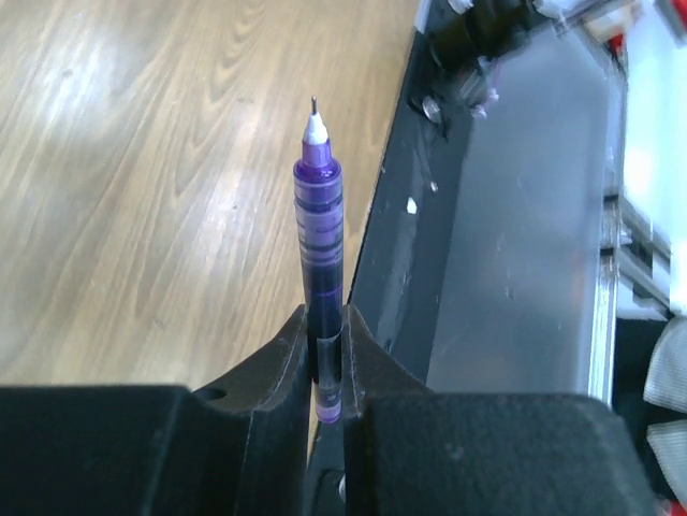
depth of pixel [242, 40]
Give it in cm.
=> 38.3 cm.
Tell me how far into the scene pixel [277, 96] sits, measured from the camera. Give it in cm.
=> 39.9 cm.
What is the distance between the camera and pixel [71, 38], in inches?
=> 11.9 in.
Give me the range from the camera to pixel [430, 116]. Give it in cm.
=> 51.7 cm.
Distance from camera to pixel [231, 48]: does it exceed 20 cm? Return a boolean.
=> True
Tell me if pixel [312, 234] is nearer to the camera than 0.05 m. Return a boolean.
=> False
